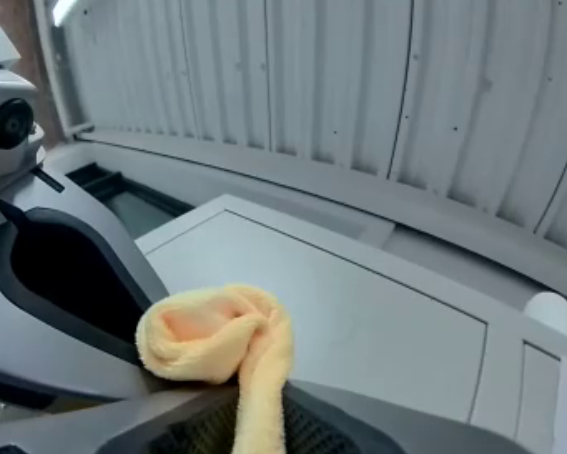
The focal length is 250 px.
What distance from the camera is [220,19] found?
1344mm

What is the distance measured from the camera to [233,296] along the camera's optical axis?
0.113 m

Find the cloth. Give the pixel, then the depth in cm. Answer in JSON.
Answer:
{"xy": [228, 350], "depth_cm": 10.0}

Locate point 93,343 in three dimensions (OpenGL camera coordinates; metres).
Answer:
(-0.059, -0.036, -0.061)

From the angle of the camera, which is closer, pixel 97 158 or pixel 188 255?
pixel 188 255

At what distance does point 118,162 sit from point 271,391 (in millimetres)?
3172

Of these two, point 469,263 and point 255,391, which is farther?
point 469,263

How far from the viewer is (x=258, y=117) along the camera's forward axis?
1550 mm

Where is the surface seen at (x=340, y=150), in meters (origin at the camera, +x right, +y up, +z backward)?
(0.307, 0.414, -1.348)

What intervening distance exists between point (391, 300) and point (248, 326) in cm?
11.4

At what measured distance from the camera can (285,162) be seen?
149.0 cm

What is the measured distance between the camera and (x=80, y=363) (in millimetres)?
53

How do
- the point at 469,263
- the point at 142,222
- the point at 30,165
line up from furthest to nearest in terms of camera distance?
the point at 142,222, the point at 469,263, the point at 30,165

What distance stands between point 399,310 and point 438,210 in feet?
3.419

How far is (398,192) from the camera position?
1.139 m

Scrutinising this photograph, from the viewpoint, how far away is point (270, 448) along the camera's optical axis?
7.3cm

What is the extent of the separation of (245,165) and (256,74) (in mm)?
560

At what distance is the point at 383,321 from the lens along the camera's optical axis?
0.155 metres
